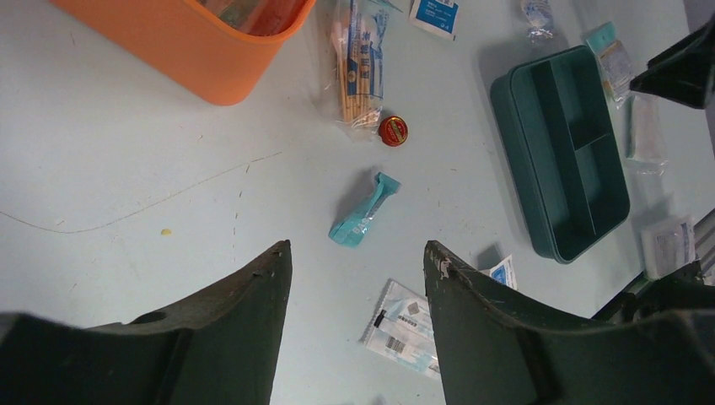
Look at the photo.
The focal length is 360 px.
Question: Scanning upward from the bottom edge of the image, which of the teal packet at 348,232 or the white packet at 398,337 do you hit first?
Answer: The white packet

Question: Reading the photo as a north-up map, which of the white packet at 398,337 or the teal packet at 348,232 would you reach first when walking in from its northern edge?
Answer: The teal packet

